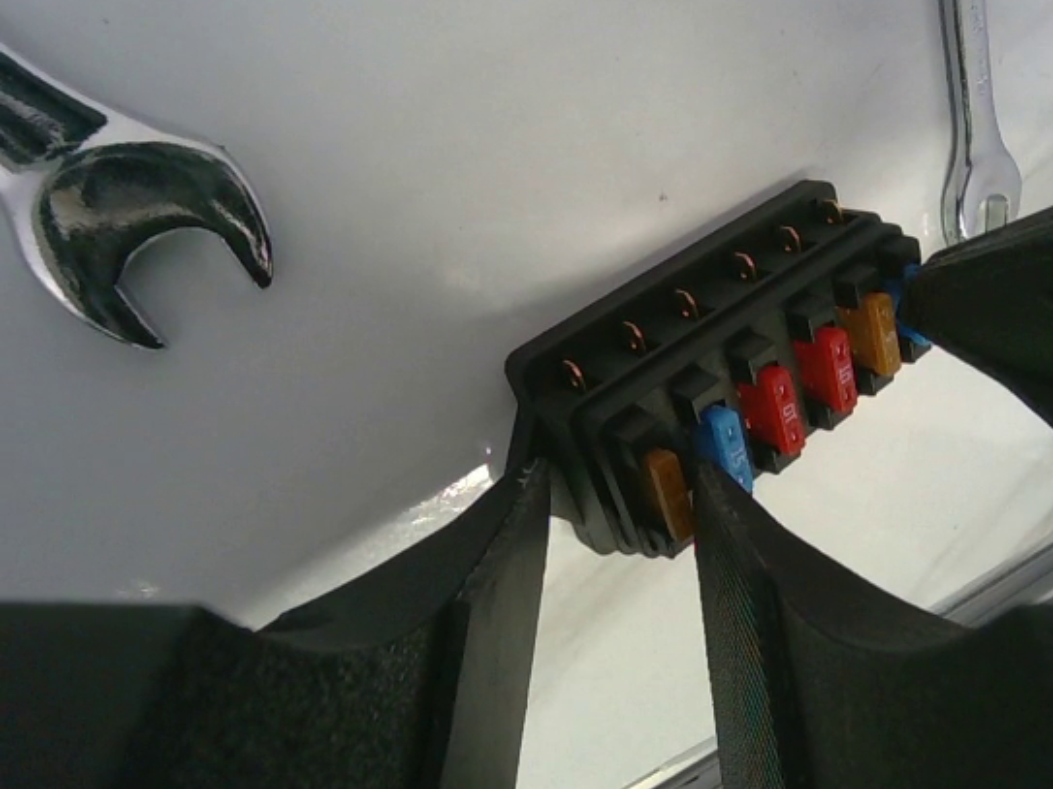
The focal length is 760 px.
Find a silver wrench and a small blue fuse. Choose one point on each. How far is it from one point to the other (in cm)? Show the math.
Silver wrench: pixel (97, 181), depth ≈ 10.5 cm
Small blue fuse: pixel (718, 437), depth ≈ 14.5 cm
Offset across the image ≈ 10.0 cm
Depth offset = 14.5 - 10.5 = 4.0 cm
Distance = √(offset across the image² + depth offset²) = √(10.0² + 4.0²) = 10.8 cm
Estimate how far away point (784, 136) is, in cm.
18.5
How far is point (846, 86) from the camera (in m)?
0.193
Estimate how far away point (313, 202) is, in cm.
12.7
